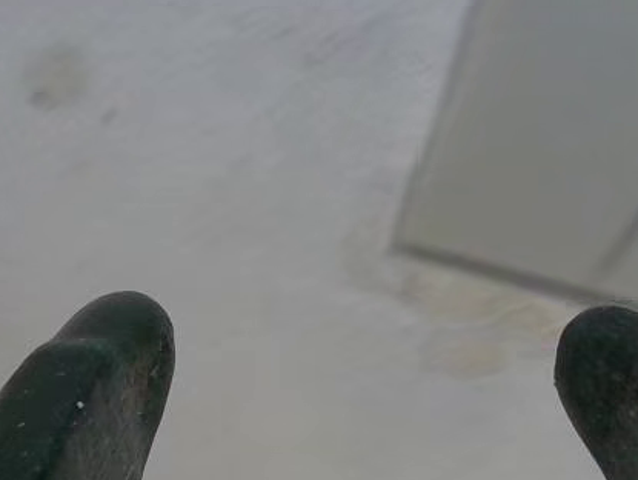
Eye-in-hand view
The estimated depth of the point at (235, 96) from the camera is 24 centimeters.
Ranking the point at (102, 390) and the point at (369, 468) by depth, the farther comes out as the point at (369, 468).
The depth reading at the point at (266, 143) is 24 centimeters.
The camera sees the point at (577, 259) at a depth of 25 centimeters.
